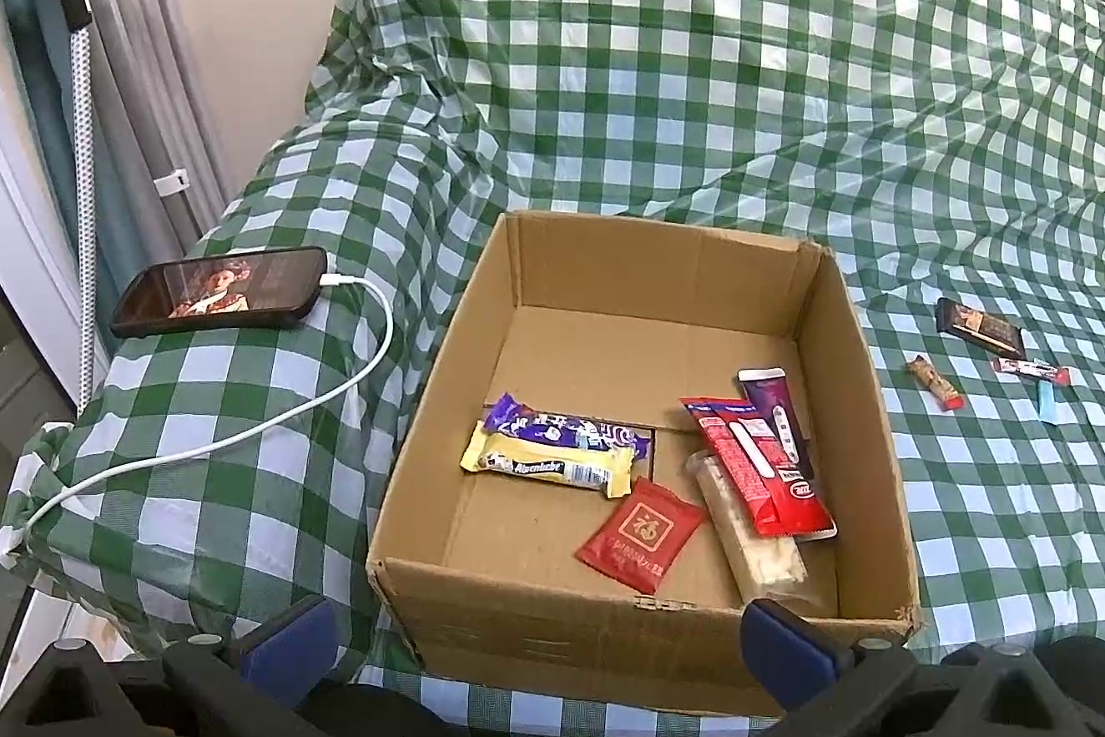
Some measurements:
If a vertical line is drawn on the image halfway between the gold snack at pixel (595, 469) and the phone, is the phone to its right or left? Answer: left
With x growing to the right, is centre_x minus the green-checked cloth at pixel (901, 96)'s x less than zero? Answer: yes
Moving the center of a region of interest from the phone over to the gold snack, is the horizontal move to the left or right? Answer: right
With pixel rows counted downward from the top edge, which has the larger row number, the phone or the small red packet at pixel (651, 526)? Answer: the small red packet
